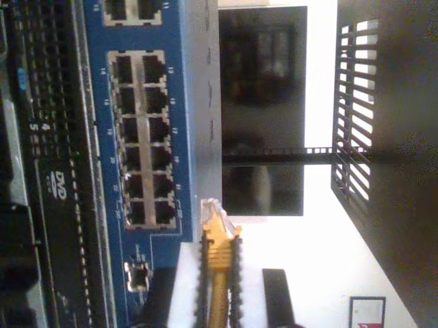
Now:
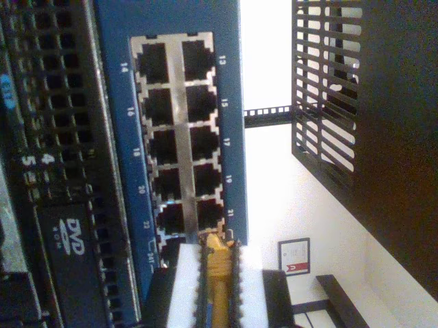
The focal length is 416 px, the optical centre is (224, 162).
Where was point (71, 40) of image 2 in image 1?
[65, 50]
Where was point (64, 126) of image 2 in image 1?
[57, 105]
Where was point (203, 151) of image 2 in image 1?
[159, 136]
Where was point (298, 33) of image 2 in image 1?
[341, 74]
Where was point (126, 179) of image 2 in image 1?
[101, 150]
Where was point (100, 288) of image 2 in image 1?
[76, 227]
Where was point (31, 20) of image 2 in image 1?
[42, 35]
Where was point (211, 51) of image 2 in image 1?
[163, 63]
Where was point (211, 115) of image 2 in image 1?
[162, 109]
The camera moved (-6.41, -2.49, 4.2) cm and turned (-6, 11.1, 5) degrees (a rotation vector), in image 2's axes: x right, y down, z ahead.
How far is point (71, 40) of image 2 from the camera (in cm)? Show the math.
Match in image 1: (65, 50)
Lens distortion: small
With the camera's turn undone = (65, 50) rotated by (6, -11.1, -5) degrees = (-57, 7)
Parallax in x = -57 - 71 = -128 px
Pixels from centre = -57 - 224 = -281 px
Depth = (focal length × move right - pixels from centre × move ahead) / parallax = (416 × (-6.41) - (-281) × 4.2) / (-128) = (-2666.56 - (-1180.2)) / (-128) = -1486.36 / (-128) = 11.6 cm
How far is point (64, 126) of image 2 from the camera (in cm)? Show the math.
Match in image 1: (57, 105)
Lens distortion: small
With the camera's turn undone = (57, 105) rotated by (6, -11.1, -5) degrees = (-58, 72)
Parallax in x = -58 - 64 = -122 px
Pixels from centre = -58 - 224 = -282 px
Depth = (focal length × move right - pixels from centre × move ahead) / parallax = (416 × (-6.41) - (-282) × 4.2) / (-122) = (-2666.56 - (-1184.4)) / (-122) = -1482.16 / (-122) = 12.1 cm
